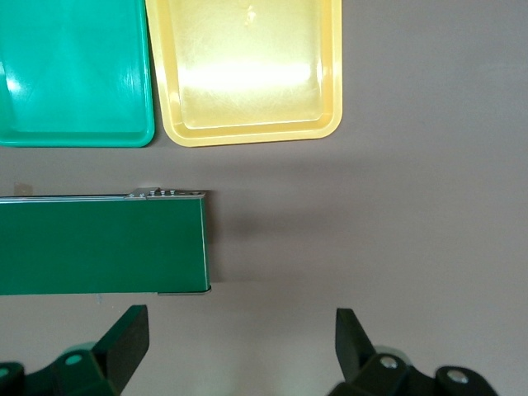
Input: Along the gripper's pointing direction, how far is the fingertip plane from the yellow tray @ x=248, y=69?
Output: about 13.4 in
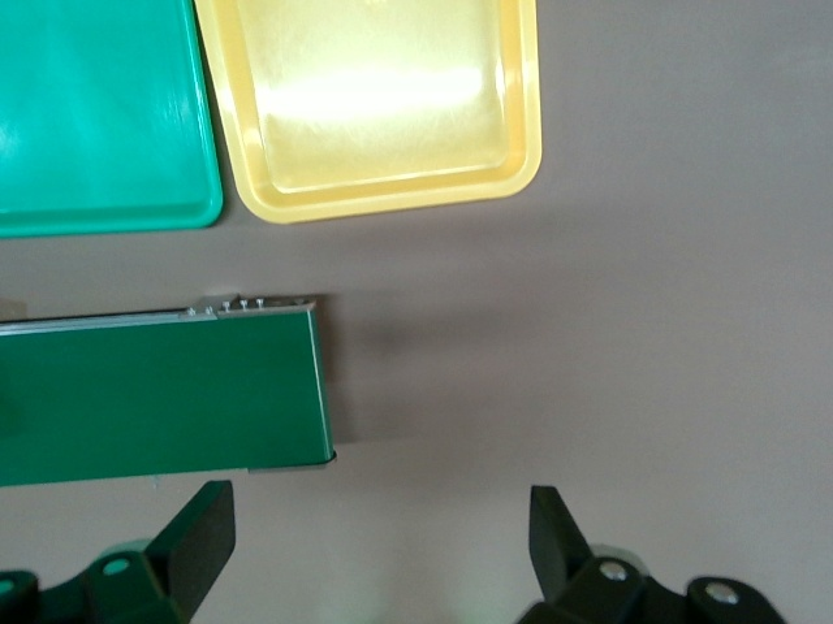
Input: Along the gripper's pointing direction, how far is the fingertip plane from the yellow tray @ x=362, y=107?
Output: about 11.9 in
